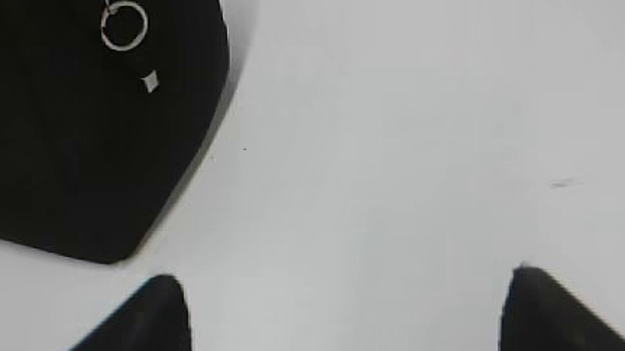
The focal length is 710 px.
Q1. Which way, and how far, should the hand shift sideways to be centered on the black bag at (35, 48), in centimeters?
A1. Left 13.3 cm

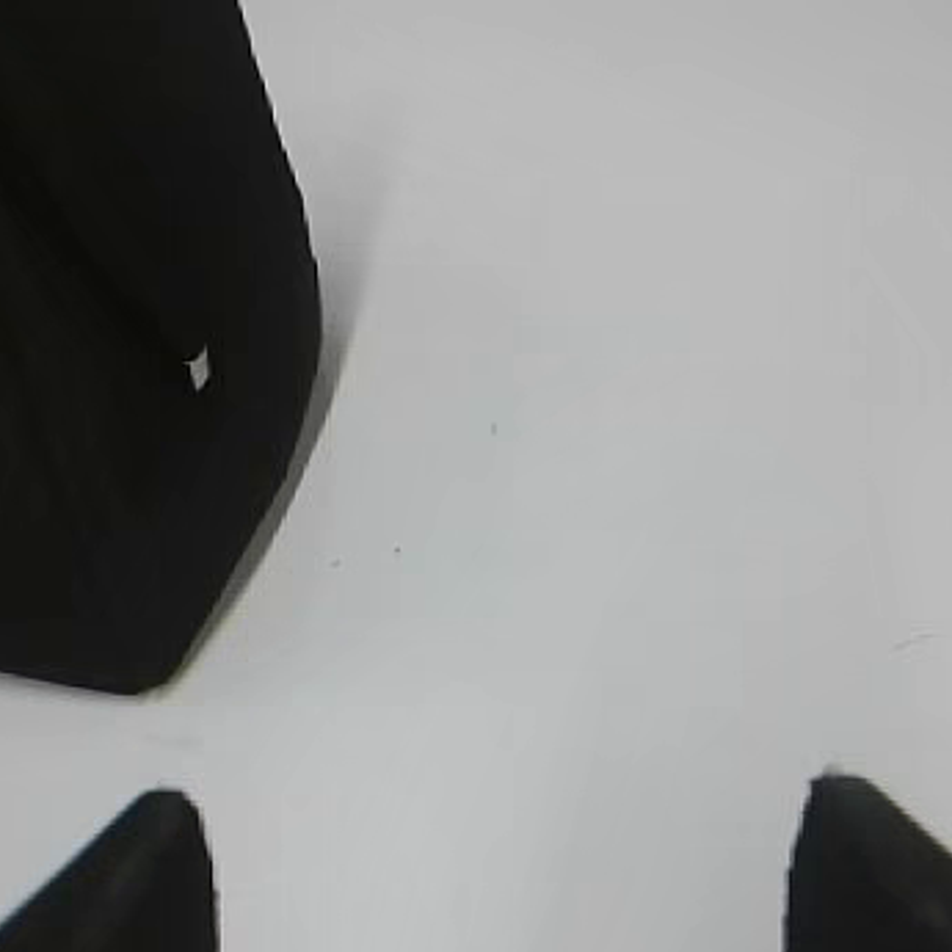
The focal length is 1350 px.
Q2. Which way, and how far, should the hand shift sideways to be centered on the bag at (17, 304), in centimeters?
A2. Left 11.0 cm

